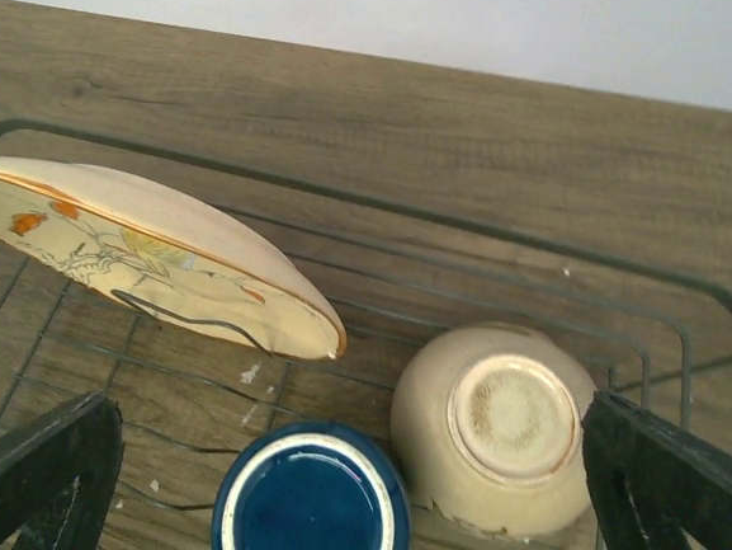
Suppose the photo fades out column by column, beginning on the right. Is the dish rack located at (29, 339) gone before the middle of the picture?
no
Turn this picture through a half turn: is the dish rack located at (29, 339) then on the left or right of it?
right
